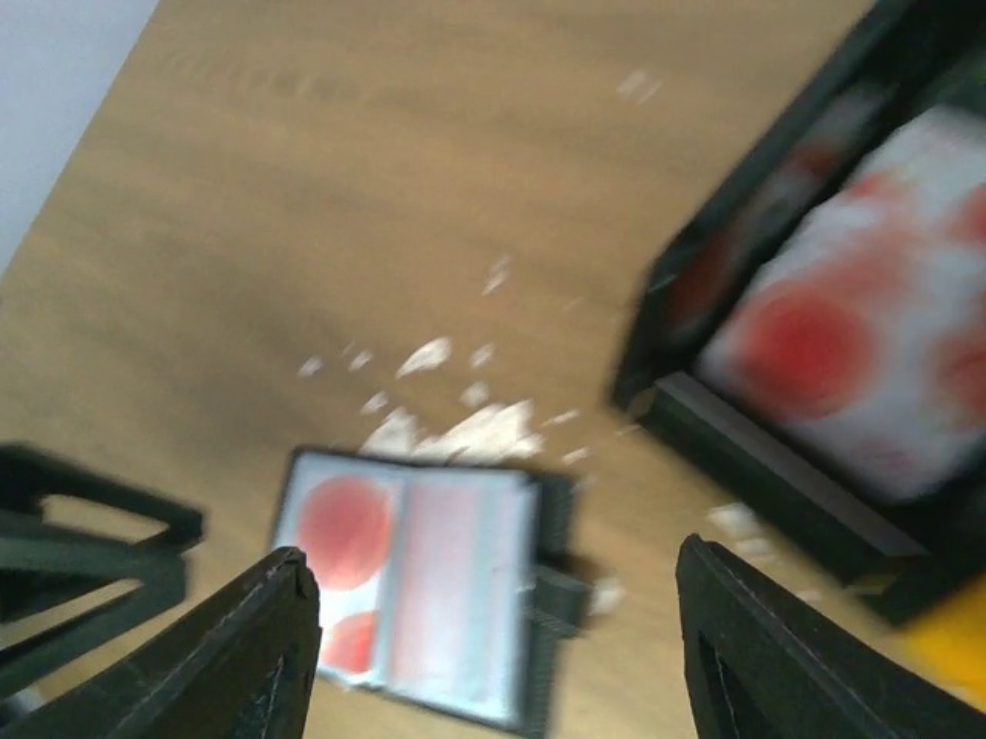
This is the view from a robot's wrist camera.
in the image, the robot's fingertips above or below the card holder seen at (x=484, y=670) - above
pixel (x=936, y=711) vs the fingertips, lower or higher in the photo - lower
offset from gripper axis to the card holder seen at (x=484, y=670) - left 0.2 in, down 5.5 in
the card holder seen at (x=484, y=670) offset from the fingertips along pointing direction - 3.5 in
